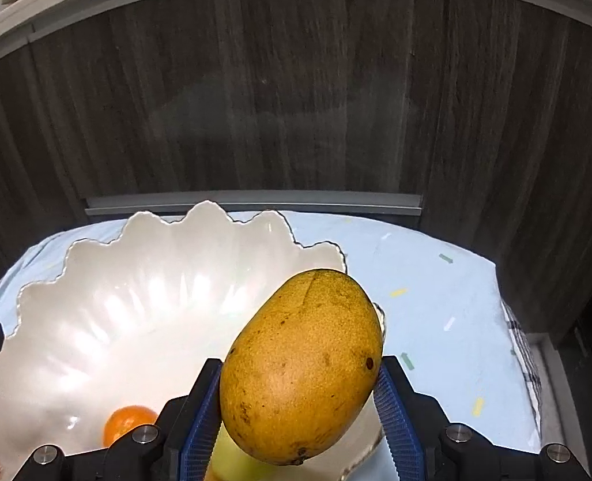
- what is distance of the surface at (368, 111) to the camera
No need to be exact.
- 44 centimeters.
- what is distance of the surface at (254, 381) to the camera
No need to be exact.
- 10 centimeters.
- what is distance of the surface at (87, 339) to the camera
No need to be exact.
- 26 centimeters.
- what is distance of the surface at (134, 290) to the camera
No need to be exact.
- 29 centimeters.
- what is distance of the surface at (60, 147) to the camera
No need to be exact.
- 50 centimeters.
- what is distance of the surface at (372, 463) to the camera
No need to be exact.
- 19 centimeters.
